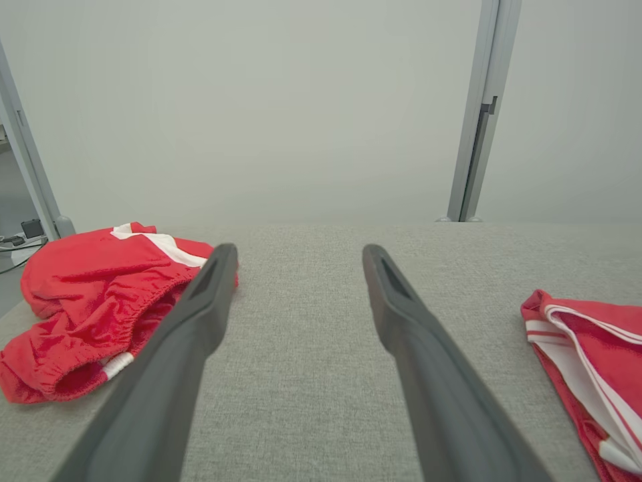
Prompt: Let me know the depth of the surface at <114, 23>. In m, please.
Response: 0.595

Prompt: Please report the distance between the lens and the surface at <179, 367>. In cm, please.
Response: 6.6

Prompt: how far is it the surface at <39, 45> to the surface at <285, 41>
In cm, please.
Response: 51.8

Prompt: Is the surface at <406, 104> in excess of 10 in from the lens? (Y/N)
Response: Y.

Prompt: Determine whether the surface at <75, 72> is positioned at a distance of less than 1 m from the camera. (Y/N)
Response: Y.

